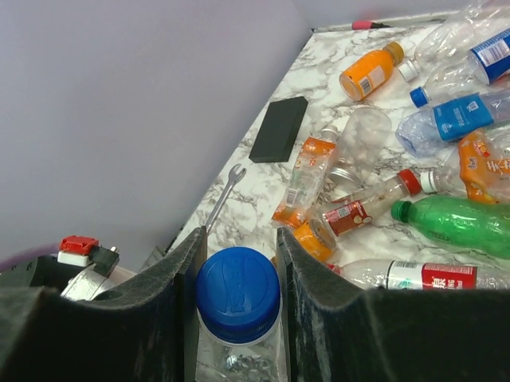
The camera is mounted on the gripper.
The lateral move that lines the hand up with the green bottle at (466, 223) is 24.7 cm right.
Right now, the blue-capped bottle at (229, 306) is 4.4 cm from the gripper tips.
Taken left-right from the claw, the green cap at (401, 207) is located 20.9 cm right.
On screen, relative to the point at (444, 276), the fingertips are higher.
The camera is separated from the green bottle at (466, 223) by 35.5 cm.
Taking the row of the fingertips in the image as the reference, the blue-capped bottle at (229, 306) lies below it.
